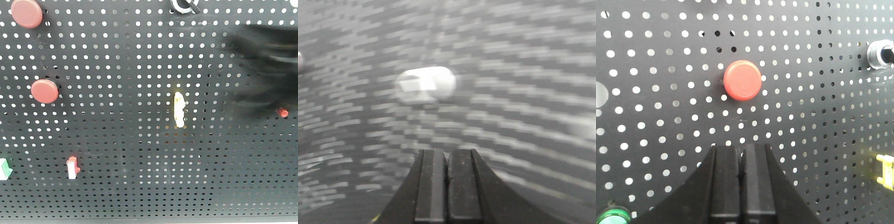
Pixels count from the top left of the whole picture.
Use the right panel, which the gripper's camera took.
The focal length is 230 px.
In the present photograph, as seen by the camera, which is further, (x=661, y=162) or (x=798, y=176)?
(x=798, y=176)

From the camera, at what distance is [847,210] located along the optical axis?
32.3 centimetres

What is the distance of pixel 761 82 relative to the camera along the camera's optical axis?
0.256 meters

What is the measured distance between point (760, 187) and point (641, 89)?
0.167 meters

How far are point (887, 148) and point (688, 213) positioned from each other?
373mm

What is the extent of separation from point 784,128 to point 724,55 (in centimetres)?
11.0

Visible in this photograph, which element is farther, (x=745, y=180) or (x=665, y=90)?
(x=665, y=90)

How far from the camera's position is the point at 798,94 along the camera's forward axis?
276 mm

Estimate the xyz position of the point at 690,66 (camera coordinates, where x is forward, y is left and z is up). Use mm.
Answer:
(224, 48, 34)

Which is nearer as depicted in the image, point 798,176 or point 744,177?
point 744,177

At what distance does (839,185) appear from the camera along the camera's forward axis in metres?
0.313

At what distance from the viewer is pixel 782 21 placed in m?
0.258

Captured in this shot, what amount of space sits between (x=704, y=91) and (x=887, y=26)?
0.281m

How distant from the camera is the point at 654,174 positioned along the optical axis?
0.716ft

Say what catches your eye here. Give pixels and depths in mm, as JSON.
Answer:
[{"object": "green button", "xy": [612, 216], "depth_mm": 201}, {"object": "red button", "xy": [742, 80], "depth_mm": 225}]

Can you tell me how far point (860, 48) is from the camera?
0.309m

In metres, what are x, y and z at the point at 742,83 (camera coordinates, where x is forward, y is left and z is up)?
(0.225, -0.003, 0.018)

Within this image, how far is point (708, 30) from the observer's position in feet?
0.747
